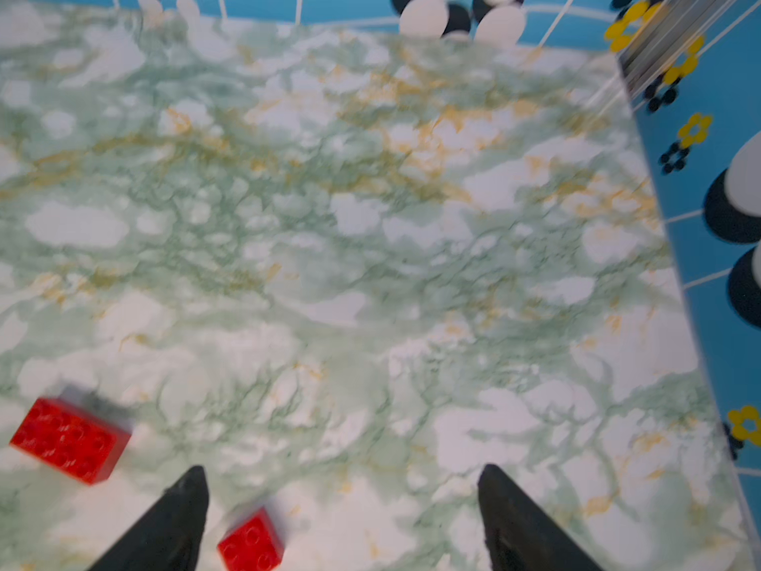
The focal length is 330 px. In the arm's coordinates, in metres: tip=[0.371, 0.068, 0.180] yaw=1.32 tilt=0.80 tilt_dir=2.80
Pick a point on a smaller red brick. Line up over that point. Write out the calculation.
Smaller red brick: pixel (251, 548)
Going straight down, the gripper lands at: (314, 443)
Gap right in the picture ≈ -0.041 m
Gap up in the picture ≈ -0.060 m
Picture right, in the arm's axes = (cos(yaw), sin(yaw)) = (cos(1.32), sin(1.32)) = (0.248, 0.969)
Picture up, in the arm's axes = (-sin(yaw), cos(yaw)) = (-0.969, 0.248)
Move = gap right * picture right + gap up * picture up = -0.041 * (0.248, 0.969) + (-0.060) * (-0.969, 0.248) = (0.048, -0.055) m
Goal = tip + move = (0.371, 0.068) + (0.048, -0.055) = (0.419, 0.013) m
Distance to move = sqrt(0.048^2 + (-0.055)^2) = 0.073 m
Lined up to begin with (within 0.02 m)? 0.073 >= 0.02, so no
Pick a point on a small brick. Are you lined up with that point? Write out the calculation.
Small brick: pixel (61, 434)
Going straight down, the gripper lands at: (314, 443)
Gap right in the picture ≈ -0.175 m
Gap up in the picture ≈ 0.005 m
Picture right, in the arm's axes = (cos(yaw), sin(yaw)) = (cos(1.32), sin(1.32)) = (0.248, 0.969)
Picture up, in the arm's axes = (-sin(yaw), cos(yaw)) = (-0.969, 0.248)
Move = gap right * picture right + gap up * picture up = -0.175 * (0.248, 0.969) + 0.005 * (-0.969, 0.248) = (-0.048, -0.168) m
Goal = tip + move = (0.371, 0.068) + (-0.048, -0.168) = (0.323, -0.100) m
Distance to move = sqrt((-0.048)^2 + (-0.168)^2) = 0.175 m
Lined up (within 0.02 m)? 0.175 >= 0.02, so no
